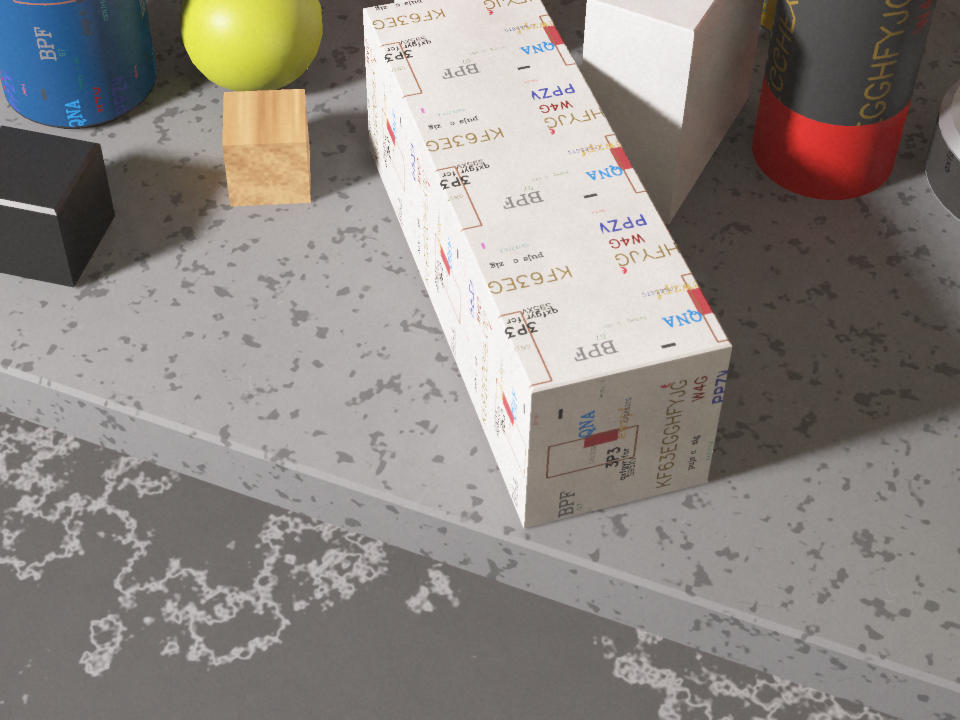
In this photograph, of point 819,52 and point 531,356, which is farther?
point 819,52

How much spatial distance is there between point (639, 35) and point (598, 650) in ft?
3.493

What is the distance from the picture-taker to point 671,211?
68.4 cm

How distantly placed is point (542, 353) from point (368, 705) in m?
1.086

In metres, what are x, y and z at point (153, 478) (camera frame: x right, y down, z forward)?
(-0.336, 0.122, 1.744)

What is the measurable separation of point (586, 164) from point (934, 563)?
0.184 meters

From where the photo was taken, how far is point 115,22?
27.19 inches

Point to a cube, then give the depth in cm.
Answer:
[51, 205], 63.2 cm

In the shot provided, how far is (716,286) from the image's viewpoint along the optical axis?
66.6 cm

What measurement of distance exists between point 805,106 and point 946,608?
8.33 inches

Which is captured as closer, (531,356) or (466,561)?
(531,356)

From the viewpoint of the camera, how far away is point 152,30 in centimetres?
76.9

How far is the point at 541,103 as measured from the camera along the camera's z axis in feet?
2.048

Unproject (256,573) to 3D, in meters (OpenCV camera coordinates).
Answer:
(-0.220, 0.210, 1.668)

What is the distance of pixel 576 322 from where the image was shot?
552mm

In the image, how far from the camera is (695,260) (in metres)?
0.676

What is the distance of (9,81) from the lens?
71.1 centimetres

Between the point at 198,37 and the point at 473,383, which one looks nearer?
the point at 473,383
